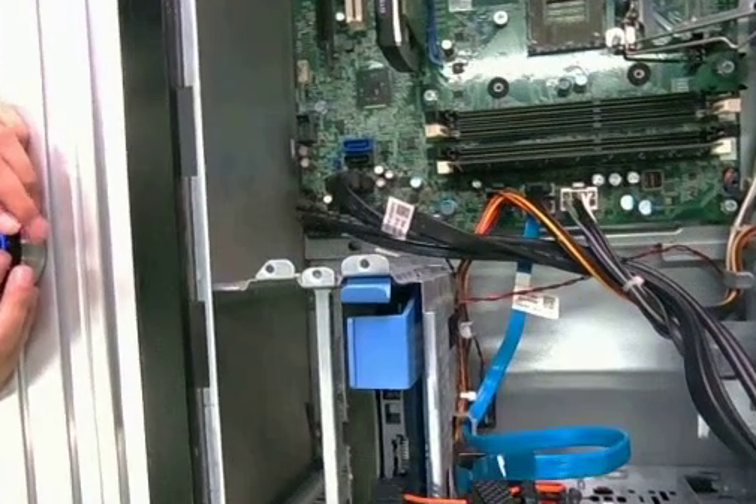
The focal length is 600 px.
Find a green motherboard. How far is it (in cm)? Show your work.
Location: (539, 72)
Edges: (295, 69), (744, 69)
Span in pixels = 744 - 295 = 449 px
True span ≈ 24.9 cm
Depth = focal length * true span / span in pixels = 600 * 24.9 / 449 = 33.3 cm
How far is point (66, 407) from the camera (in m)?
0.43
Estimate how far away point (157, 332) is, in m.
0.21
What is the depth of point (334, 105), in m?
0.36
